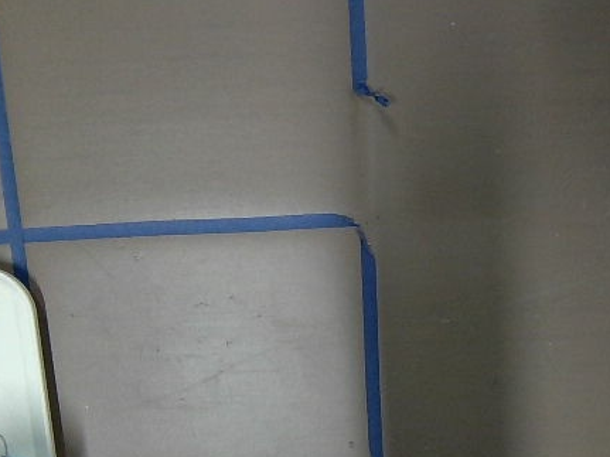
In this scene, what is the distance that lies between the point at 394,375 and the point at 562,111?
8.47 inches

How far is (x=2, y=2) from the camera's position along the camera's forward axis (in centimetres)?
44.7

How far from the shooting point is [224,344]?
0.466 m

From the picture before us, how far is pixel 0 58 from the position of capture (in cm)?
45.2

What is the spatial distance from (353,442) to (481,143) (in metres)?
0.231

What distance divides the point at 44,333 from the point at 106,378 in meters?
0.054

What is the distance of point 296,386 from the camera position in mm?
467

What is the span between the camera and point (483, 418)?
0.461 m

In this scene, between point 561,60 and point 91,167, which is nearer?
point 561,60

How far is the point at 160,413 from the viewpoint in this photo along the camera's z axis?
18.72 inches

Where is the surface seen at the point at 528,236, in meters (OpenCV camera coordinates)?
(0.154, 0.006, 0.444)

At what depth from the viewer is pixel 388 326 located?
457 mm

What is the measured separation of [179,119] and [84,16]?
88 mm

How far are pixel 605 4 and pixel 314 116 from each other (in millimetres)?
202

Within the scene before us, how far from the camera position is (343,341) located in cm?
46.1

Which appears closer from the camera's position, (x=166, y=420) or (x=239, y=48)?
(x=239, y=48)

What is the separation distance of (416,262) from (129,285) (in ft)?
0.658

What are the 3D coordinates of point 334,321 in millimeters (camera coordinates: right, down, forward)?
(21, 66, 459)

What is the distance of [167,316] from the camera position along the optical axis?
46.6 cm

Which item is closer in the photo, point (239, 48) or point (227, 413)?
point (239, 48)

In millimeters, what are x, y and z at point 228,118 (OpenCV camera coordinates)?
(-51, -73, 447)
